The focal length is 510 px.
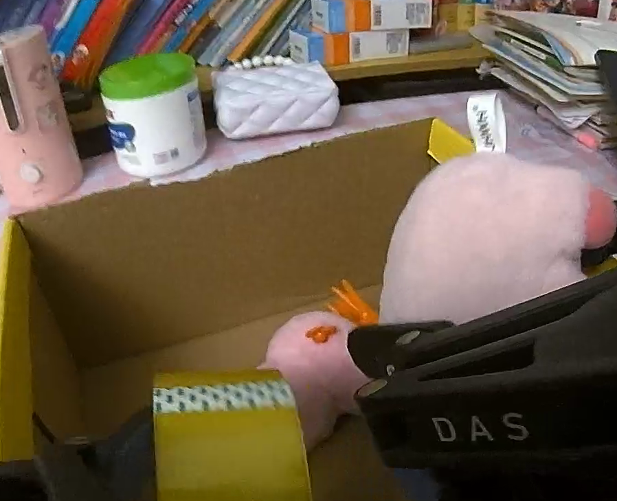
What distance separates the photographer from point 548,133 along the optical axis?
55.1cm

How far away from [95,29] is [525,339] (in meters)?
0.579

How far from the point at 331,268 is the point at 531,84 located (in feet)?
1.365

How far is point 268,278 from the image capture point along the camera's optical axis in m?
0.303

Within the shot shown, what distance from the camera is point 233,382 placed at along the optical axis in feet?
0.441

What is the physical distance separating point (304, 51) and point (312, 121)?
128 mm

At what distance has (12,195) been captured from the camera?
0.438 meters

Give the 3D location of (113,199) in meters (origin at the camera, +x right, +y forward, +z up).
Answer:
(-0.095, 0.237, 0.026)

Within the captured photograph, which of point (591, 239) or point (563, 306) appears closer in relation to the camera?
point (563, 306)

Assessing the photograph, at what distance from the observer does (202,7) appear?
0.555 metres

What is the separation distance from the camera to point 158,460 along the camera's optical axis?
11.2 centimetres

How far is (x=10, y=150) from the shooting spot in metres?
0.407

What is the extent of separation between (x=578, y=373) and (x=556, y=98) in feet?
1.703

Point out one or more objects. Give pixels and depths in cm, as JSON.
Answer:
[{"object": "pink cylinder", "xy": [20, 114], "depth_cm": 38.8}, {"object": "white quilted purse", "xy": [274, 100], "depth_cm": 49.7}, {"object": "plush", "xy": [480, 224], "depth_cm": 14.4}, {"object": "green lid", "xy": [148, 78], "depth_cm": 42.6}, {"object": "open cardboard box", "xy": [13, 299], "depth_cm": 18.6}, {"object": "yellow tape roll", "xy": [233, 457], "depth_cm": 11.4}]

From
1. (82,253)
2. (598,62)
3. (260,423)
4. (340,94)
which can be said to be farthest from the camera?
(340,94)

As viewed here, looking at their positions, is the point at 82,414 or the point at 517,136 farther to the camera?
the point at 517,136

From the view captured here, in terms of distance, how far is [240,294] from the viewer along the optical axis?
0.991 feet

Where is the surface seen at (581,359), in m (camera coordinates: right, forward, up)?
(0.046, 0.075, -0.017)
